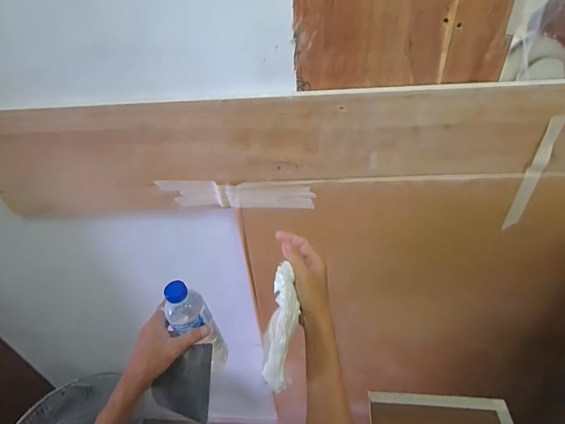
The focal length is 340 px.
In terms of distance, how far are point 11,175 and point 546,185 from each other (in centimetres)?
98.5

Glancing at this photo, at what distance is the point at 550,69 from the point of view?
19.19 inches

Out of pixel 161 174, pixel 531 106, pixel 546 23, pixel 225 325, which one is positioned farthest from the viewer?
pixel 225 325

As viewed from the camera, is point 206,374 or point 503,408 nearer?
point 206,374

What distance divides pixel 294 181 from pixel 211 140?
162 mm

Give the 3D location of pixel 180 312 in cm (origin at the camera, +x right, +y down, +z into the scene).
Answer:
(-15.6, 15.3, 51.8)

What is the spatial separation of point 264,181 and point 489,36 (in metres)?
0.396

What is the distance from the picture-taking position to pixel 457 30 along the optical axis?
0.471 metres

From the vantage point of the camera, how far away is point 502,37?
1.547 feet

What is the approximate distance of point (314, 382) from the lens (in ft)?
1.567

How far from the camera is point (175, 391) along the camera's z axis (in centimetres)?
51.1

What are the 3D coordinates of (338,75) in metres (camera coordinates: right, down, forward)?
(0.084, -0.205, 0.517)

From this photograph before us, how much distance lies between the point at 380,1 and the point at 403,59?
0.087m

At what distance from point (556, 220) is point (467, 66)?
34.5 centimetres

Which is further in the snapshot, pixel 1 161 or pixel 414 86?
pixel 1 161

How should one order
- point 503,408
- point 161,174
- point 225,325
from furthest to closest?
point 225,325
point 503,408
point 161,174

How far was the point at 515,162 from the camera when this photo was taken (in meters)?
0.568

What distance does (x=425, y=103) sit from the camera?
1.685 ft

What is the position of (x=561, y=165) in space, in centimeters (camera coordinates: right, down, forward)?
(46.1, -7.7, 57.1)

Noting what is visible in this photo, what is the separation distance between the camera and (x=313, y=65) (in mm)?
509

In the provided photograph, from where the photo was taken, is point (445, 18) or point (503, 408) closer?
point (445, 18)

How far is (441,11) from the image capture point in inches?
18.00

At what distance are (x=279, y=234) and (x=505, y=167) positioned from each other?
0.399m
